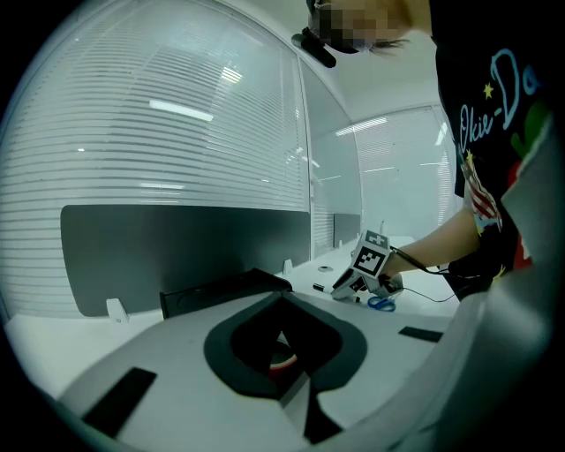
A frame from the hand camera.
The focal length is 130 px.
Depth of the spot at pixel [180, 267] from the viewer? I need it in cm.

Looks like 25.6 cm.

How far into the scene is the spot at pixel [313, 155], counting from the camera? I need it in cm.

71.8 cm or so.

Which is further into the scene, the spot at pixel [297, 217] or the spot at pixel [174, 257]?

The spot at pixel [297, 217] is further away.

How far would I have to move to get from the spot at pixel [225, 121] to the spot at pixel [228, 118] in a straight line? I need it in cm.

Around 1.7 cm.

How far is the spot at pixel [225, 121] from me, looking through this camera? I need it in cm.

The depth is 36.0 cm.

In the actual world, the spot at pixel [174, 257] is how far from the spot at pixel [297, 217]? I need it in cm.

~44.9 cm

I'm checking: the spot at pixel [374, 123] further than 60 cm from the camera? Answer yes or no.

yes

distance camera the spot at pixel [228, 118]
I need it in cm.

The depth is 36.5 cm.

